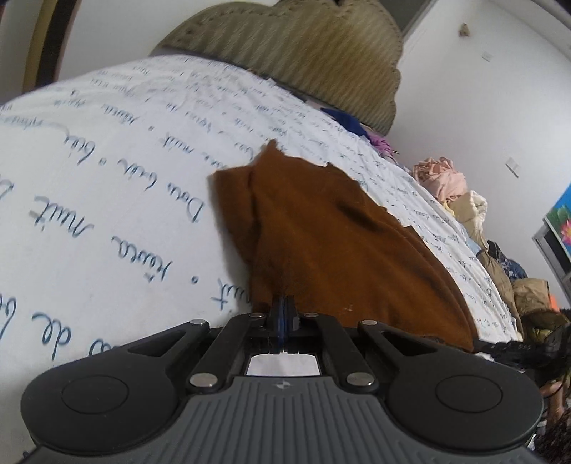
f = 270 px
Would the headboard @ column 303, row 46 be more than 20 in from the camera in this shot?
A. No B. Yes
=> B
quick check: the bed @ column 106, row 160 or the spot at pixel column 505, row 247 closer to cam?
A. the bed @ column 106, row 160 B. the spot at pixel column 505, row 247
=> A
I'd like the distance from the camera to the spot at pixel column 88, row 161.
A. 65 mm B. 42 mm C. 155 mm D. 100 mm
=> C
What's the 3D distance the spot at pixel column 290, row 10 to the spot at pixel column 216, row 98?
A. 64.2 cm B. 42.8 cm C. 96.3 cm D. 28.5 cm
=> C
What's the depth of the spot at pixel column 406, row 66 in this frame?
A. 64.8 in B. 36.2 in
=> A
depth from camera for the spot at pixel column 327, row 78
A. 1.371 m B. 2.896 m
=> A
